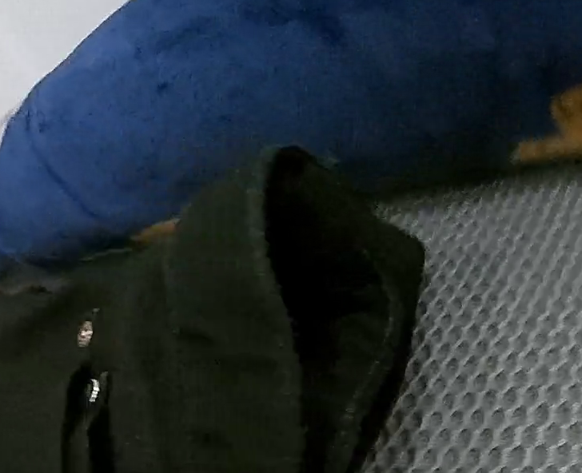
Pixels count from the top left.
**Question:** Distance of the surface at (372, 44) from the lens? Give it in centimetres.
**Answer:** ~14.9 cm

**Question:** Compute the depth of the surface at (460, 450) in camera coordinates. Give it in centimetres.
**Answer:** ~9.0 cm

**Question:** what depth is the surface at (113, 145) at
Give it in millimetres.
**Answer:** ~204 mm

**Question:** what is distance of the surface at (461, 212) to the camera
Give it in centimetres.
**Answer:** ~13.7 cm

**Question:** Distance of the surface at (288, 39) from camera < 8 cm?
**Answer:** No

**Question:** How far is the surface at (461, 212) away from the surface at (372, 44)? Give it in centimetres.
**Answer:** ~6.0 cm

